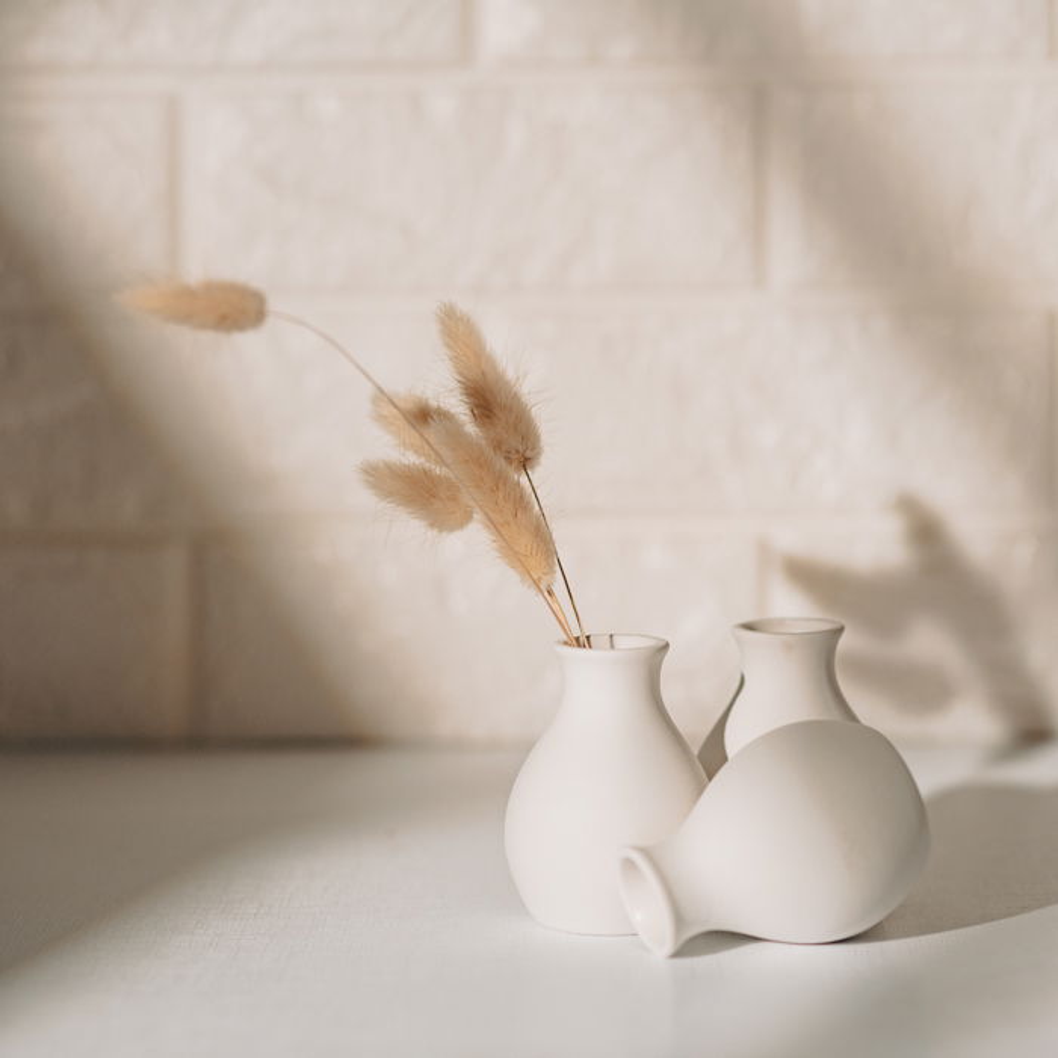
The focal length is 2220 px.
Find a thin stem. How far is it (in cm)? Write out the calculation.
Location: (434, 451)
Edge pixels: (277, 309), (573, 644)
Span in pixels = sqrt((573 - 277)^2 + (644 - 309)^2) = 447 px
Real span ≈ 14.1 cm
Depth = focal length * real span / span in pixels = 2220 * 14.1 / 447 = 70.0 cm
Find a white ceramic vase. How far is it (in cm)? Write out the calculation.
Location: (785, 844)
Edge pixels: (631, 910), (915, 786)
Span in pixels = sqrt((915 - 631)^2 + (910 - 786)^2) = 310 px
Real span ≈ 8.8 cm
Depth = focal length * real span / span in pixels = 2220 * 8.8 / 310 = 63.0 cm
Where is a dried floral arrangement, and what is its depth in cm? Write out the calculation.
Location: (426, 434)
Edge pixels: (150, 284), (590, 638)
Span in pixels = sqrt((590 - 150)^2 + (638 - 284)^2) = 565 px
Real span ≈ 17.2 cm
Depth = focal length * real span / span in pixels = 2220 * 17.2 / 565 = 67.6 cm
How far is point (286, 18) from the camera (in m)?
0.910
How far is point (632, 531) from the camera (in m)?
0.921
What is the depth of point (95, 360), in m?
0.924
